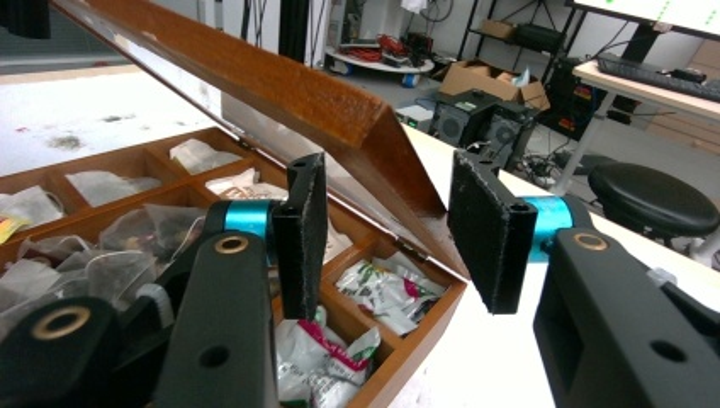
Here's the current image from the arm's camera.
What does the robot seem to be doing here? Opening or closing a wooden box's lid
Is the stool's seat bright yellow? No, it's black.
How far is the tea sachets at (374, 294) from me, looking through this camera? Depth: 20.4 centimeters.
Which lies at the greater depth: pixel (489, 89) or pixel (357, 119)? Pixel (489, 89).
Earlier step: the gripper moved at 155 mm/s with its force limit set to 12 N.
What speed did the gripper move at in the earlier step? 155 mm/s
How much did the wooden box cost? I can't tell the price of the box from the photo.
